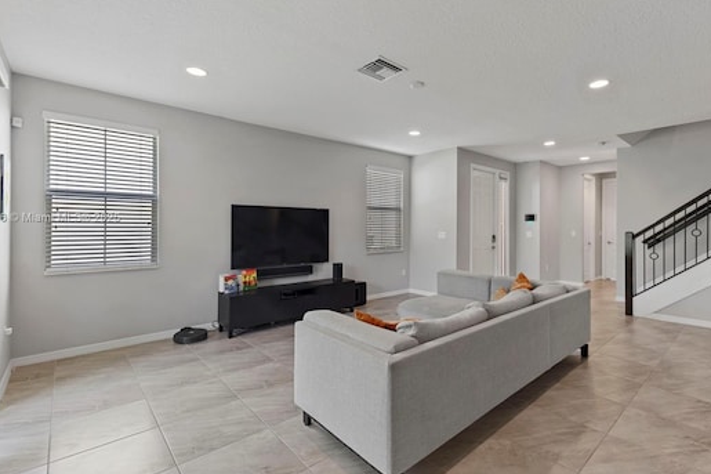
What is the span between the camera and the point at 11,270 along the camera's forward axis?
3574 mm

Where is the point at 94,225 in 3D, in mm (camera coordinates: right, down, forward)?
(-2606, -129, 3939)

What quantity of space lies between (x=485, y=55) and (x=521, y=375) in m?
2.39

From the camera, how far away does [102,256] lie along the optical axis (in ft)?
13.1

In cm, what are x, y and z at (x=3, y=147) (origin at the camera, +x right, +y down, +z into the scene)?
(-278, -73, 313)

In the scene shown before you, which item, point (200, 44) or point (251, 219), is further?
point (251, 219)

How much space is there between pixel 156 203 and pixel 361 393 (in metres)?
3.43

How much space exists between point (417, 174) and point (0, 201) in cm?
544

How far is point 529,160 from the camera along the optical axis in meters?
7.23

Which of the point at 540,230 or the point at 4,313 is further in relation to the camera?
the point at 540,230

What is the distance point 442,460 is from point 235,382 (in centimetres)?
187

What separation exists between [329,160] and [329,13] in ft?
11.4

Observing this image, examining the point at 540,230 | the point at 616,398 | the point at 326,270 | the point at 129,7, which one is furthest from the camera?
the point at 540,230

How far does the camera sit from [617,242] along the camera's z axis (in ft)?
18.7

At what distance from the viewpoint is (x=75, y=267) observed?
3848mm

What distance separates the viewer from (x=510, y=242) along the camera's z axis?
24.6 feet

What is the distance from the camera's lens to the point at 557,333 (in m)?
3.03

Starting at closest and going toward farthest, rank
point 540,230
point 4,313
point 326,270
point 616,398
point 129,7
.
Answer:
point 129,7 → point 616,398 → point 4,313 → point 326,270 → point 540,230

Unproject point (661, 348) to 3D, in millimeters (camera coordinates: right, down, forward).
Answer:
(3254, 1178, 3689)

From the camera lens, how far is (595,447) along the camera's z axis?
84.3 inches

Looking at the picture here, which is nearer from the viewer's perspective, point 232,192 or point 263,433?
point 263,433

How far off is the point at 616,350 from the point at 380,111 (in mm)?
3610

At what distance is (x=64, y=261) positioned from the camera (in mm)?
3799
